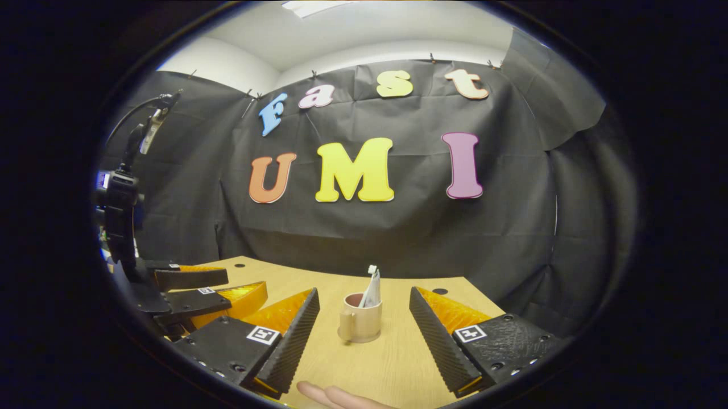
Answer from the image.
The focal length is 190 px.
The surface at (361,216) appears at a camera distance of 0.73m.
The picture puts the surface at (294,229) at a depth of 0.79m.
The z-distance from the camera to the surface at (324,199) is 0.79m.
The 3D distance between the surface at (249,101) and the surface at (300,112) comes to 0.74m.
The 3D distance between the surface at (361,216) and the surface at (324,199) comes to 0.19m.
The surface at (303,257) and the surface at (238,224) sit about 0.51m from each other.
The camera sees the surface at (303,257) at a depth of 0.78m.
